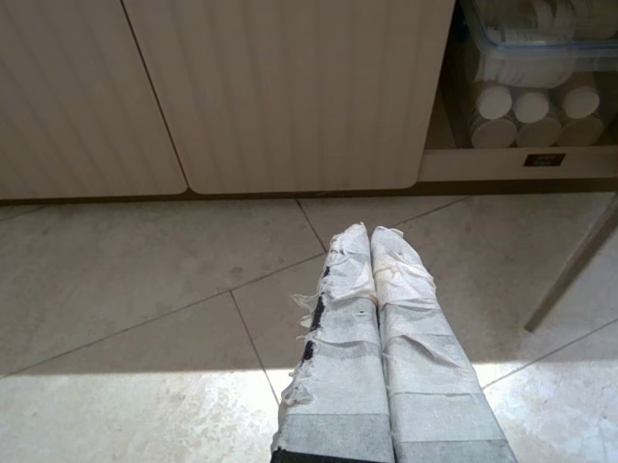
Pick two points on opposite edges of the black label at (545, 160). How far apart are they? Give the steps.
Real size ~ 7.2 cm
Opposite edges: (525, 160), (563, 160)
Apparent size = 563 - 525 = 38 px
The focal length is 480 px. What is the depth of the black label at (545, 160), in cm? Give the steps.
Distance from the camera = focal length * real size / apparent size = 480 * 7.2 / 38 = 90.9 cm
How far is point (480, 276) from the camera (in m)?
0.888
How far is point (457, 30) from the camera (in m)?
0.896
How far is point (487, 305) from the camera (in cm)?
85.3
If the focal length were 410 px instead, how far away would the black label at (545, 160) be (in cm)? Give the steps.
Distance from the camera = focal length * real size / apparent size = 410 * 7.2 / 38 = 77.7 cm
